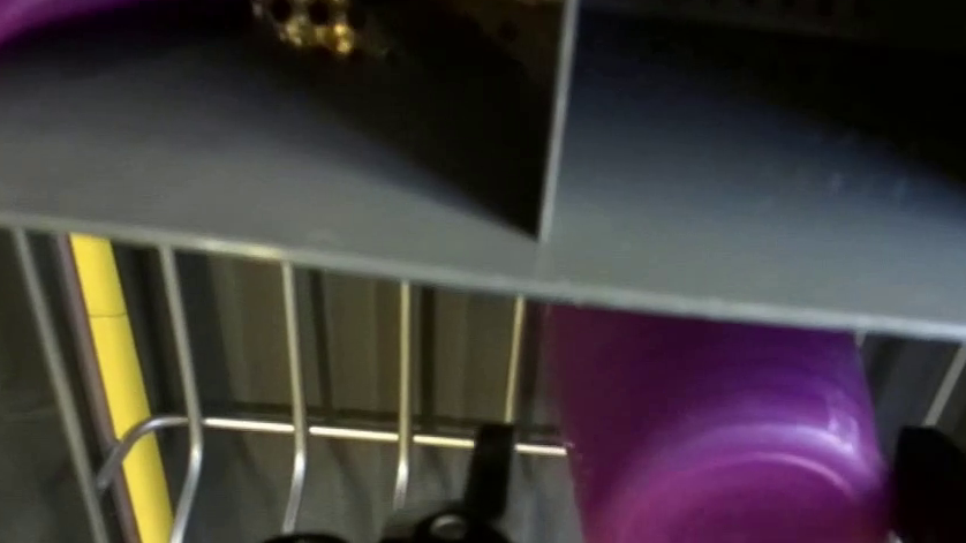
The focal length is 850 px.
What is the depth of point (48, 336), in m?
0.194
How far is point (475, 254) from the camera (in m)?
0.102
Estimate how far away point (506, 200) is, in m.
0.113
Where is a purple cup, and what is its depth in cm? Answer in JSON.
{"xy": [715, 412], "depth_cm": 13.8}
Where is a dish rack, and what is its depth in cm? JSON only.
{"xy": [371, 170], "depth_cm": 11.5}
